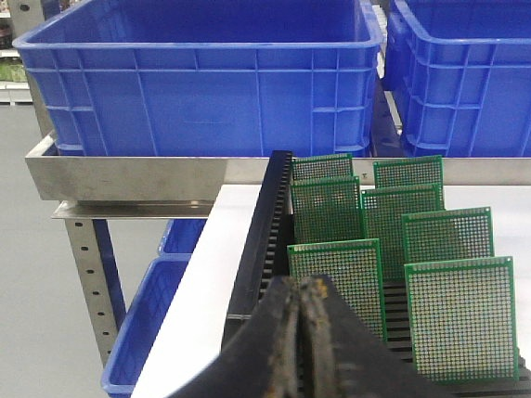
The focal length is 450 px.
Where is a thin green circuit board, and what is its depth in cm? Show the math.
Position in the image: (460, 299)
Edges: (410, 323), (515, 317)
Span in pixels = √((515 − 410)² + (323 − 317)²) = 105 px
Real span ≈ 6.0 cm
Distance = focal length × real span / span in pixels = 450 × 6.0 / 105 = 25.7 cm
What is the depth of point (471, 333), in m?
0.273
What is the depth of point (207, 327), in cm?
36.7
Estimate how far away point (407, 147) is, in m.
0.606
